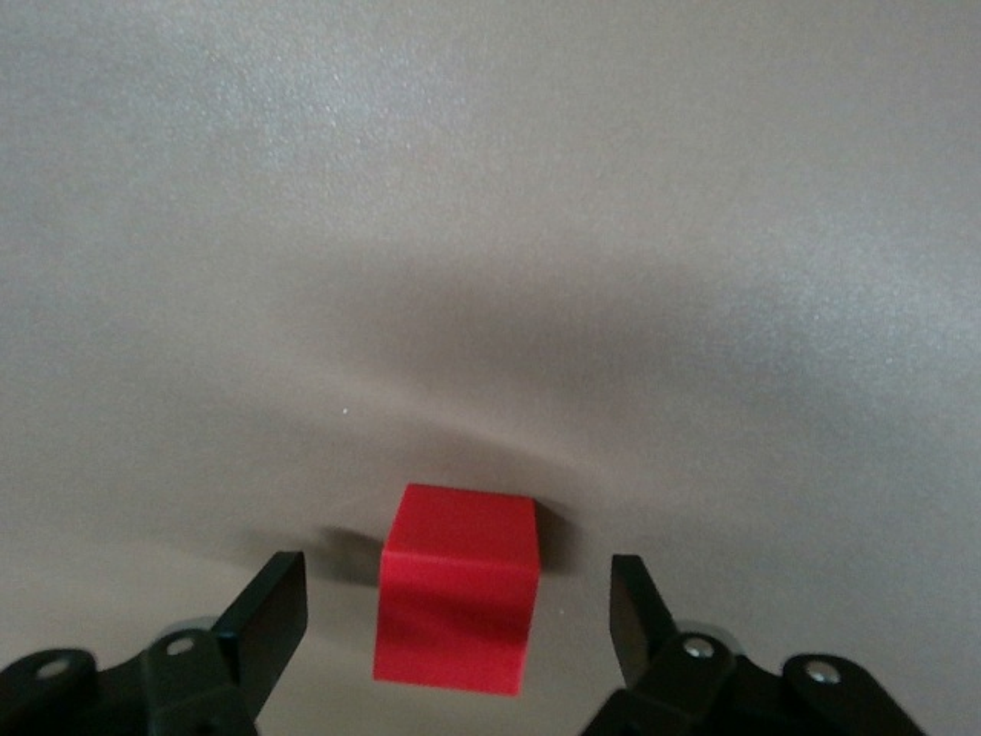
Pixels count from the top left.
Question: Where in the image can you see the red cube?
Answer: 457,607

